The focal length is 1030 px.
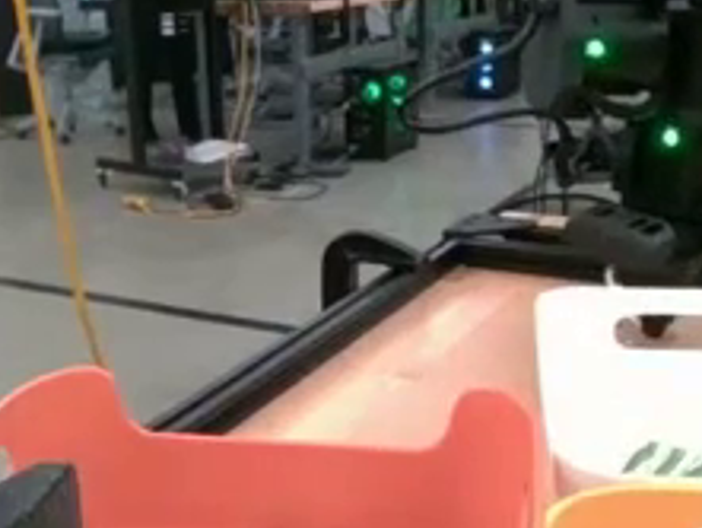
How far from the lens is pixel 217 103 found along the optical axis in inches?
154.41

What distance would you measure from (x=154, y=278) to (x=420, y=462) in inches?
100.13

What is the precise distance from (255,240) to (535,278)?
2493 millimetres

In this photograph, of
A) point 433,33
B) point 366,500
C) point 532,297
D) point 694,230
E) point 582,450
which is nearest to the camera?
point 582,450

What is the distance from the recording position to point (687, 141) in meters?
0.584

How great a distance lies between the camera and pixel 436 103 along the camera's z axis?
4.540 metres

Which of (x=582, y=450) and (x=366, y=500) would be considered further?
(x=366, y=500)

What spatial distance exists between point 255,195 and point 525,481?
3398 millimetres

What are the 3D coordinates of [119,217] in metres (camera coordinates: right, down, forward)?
(-0.789, -0.154, 3.487)

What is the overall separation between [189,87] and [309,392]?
3.414 m

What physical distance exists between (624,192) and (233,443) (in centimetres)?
30.6

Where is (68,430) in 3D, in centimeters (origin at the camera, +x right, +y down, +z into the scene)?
(-11.5, 6.8, 41.0)

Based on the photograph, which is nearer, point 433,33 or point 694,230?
point 694,230

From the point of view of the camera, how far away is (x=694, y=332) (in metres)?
0.500

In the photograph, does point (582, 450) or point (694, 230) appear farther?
point (694, 230)

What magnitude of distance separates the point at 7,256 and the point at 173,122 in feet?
3.714

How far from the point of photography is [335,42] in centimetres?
427.8

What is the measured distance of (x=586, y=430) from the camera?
14.50 inches

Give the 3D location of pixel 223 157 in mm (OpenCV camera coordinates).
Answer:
(-438, -361, 3542)

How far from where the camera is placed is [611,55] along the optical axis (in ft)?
1.824

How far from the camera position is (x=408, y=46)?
4405 millimetres

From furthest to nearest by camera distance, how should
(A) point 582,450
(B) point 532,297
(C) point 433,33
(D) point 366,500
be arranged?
(C) point 433,33 > (B) point 532,297 > (D) point 366,500 > (A) point 582,450

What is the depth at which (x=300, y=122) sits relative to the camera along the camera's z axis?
3.787 metres
